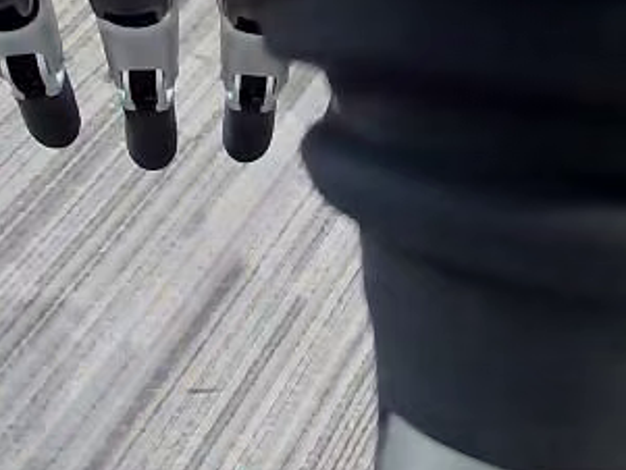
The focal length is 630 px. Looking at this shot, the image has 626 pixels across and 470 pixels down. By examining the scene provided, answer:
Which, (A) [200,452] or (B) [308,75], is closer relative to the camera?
(A) [200,452]

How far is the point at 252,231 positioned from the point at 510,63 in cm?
59.1

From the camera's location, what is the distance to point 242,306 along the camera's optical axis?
0.594 m

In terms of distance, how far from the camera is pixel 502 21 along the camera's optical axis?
4.7cm

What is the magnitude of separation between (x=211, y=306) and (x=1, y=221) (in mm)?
217

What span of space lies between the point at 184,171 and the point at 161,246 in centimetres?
9.0

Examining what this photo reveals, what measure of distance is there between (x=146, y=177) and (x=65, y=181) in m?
0.082

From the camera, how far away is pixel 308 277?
2.072ft

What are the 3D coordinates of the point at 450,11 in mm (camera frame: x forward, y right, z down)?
(48, 9, -16)

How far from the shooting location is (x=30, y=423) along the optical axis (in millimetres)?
484

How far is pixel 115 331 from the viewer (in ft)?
1.780

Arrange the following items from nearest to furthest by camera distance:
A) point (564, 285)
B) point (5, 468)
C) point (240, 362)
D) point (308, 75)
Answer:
1. point (564, 285)
2. point (5, 468)
3. point (240, 362)
4. point (308, 75)

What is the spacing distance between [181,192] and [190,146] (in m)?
0.057

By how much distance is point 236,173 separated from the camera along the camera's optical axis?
0.659 m

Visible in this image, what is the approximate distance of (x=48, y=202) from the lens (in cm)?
57.6

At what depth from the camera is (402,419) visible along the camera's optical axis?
0.065 meters

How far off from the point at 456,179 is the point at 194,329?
53.9 centimetres

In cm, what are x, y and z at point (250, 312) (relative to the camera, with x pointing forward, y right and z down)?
(59.5, -6.0, 7.6)

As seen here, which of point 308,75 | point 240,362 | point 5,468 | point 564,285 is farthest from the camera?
point 308,75

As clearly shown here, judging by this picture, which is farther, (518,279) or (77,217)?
(77,217)

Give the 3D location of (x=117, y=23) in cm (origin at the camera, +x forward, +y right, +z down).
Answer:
(13.7, -4.4, -4.7)

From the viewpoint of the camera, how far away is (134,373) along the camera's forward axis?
0.532m
